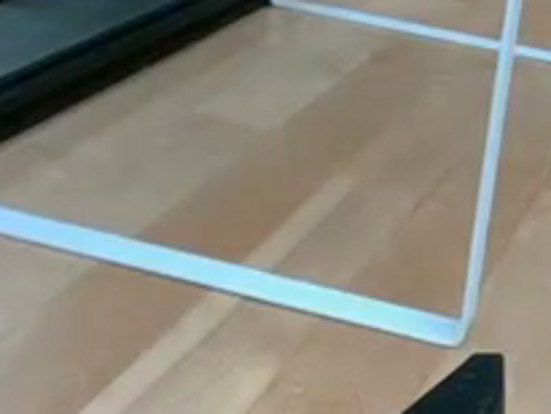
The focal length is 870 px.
need distance the surface at (251, 299) to the surface at (538, 224)
[inches] Leave out the unit.

5.5

I'm wondering how far the surface at (404, 194) is from the surface at (450, 68). [inches] Leave out the unit.

6.6

If I'm looking through this camera, how far away is the surface at (253, 146)? [inches] Leave out the unit.

18.0

If I'm looking through this camera, how far away is the surface at (251, 299)? [inches] Leave out the unit.

13.8

i need the depth for the surface at (404, 194)
[inches] Leave out the unit.

16.3

Which is nearer in depth, the surface at (450, 68) or the surface at (538, 224)?

surface at (538, 224)

Tell me how far into the scene the surface at (36, 173) sits, measured from the camera. [inches] Leave out the unit.

17.0

Depth reading at the surface at (90, 202)? [inches] Leave out the unit.

16.2

